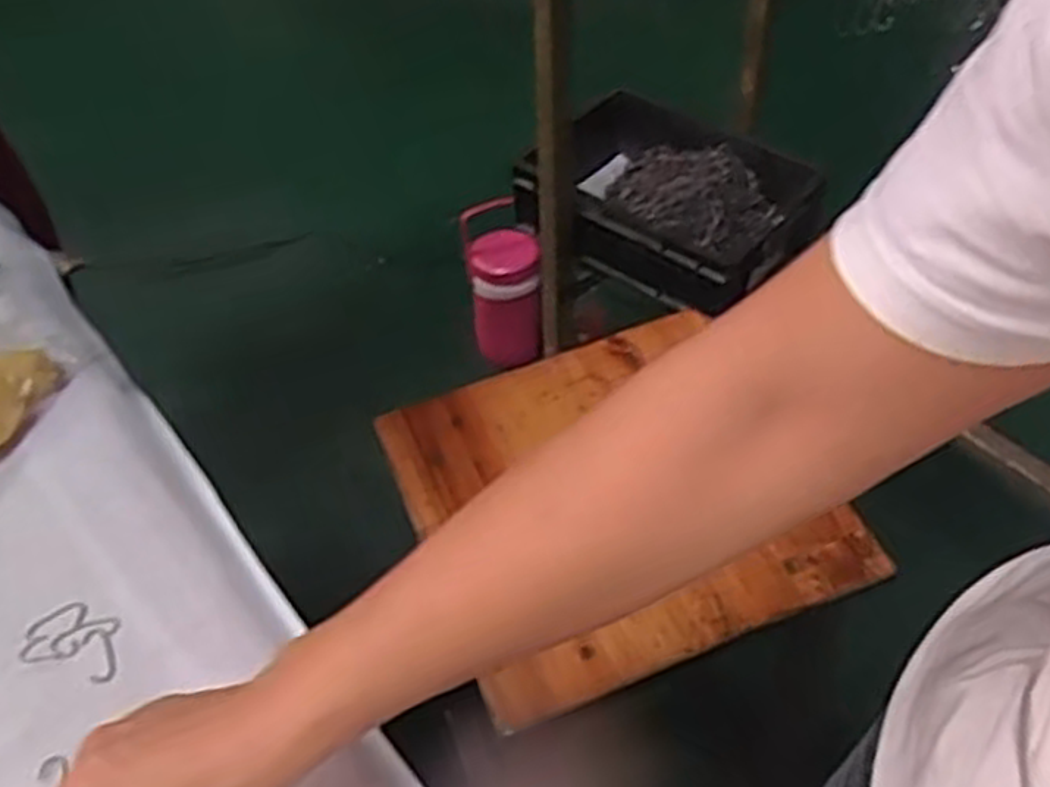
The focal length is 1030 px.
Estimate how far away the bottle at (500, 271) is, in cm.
163.9
